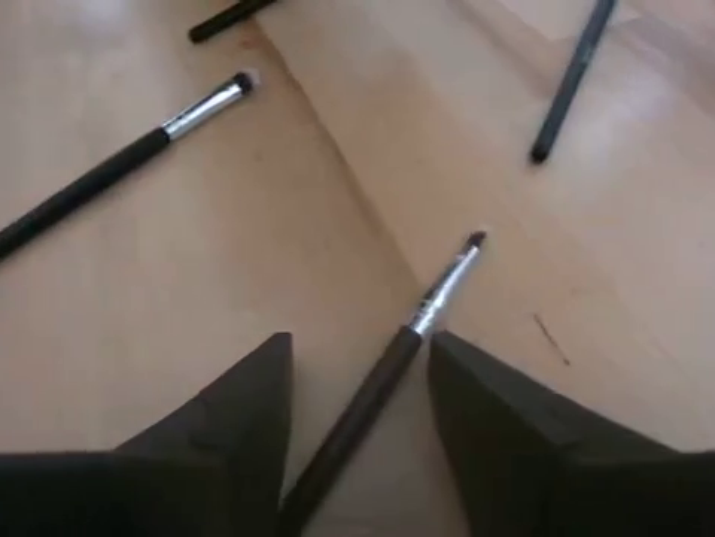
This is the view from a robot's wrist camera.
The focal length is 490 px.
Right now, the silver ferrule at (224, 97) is 10.3 centimetres from the gripper tips.
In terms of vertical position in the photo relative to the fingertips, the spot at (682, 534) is further down.
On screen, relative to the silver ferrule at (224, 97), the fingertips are lower.
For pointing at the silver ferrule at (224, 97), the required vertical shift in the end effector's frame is up.
